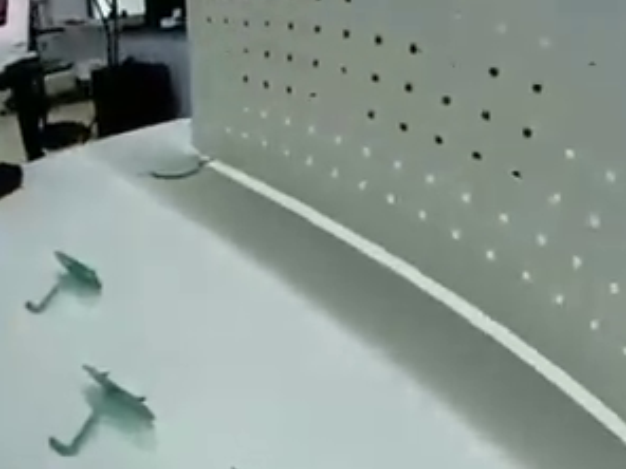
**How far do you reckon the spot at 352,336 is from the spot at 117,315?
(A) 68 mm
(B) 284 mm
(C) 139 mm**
(C)

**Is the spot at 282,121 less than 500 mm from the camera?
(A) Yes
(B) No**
(A)

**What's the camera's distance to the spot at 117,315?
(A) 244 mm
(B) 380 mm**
(A)

